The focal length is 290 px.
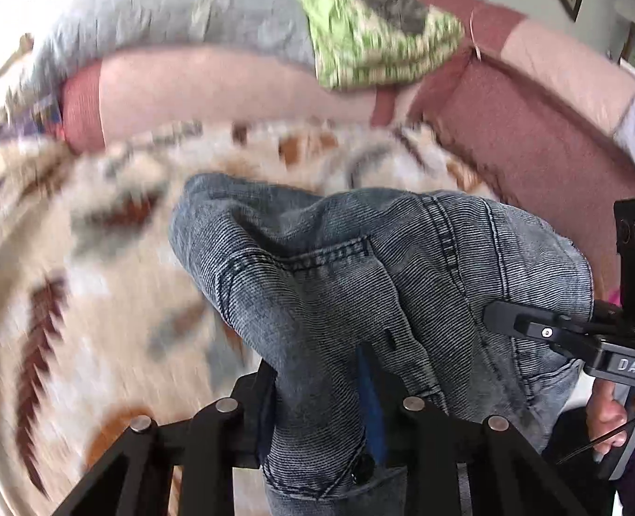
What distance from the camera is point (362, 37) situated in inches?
16.69

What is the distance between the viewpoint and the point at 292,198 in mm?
153

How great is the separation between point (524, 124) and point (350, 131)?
1.549ft

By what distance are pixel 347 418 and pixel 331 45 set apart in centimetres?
59.6

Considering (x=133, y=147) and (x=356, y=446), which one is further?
(x=133, y=147)

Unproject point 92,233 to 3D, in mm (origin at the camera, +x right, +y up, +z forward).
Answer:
(-269, 34, 264)

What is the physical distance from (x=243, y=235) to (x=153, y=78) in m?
0.503

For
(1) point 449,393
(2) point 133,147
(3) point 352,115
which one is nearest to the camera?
(1) point 449,393

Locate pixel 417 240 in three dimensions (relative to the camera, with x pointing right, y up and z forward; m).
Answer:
(0.054, 0.010, 0.148)

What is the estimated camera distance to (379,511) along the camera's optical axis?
0.086 meters

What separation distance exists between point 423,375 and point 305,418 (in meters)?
0.057

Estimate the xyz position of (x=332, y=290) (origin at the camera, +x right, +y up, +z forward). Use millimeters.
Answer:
(7, -15, 132)

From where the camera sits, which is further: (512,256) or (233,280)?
(512,256)

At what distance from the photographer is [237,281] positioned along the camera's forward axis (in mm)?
115

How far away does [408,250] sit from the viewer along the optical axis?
0.145 m

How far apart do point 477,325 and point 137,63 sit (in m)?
0.625

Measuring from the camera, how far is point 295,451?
89 mm

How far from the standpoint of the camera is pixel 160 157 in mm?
391

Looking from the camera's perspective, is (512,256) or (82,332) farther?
(82,332)

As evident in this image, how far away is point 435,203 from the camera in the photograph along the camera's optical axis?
15.6 centimetres

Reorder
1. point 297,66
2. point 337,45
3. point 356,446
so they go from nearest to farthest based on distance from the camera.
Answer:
point 356,446
point 337,45
point 297,66

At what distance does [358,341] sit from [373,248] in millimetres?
49

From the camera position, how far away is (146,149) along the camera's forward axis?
40.0 centimetres
